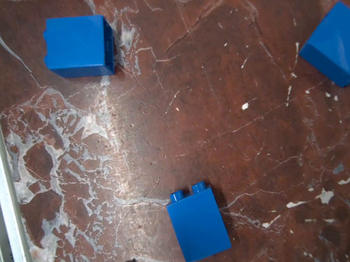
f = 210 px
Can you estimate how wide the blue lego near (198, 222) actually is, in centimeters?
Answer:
3.2 cm
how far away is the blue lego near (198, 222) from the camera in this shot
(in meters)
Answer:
0.133 m
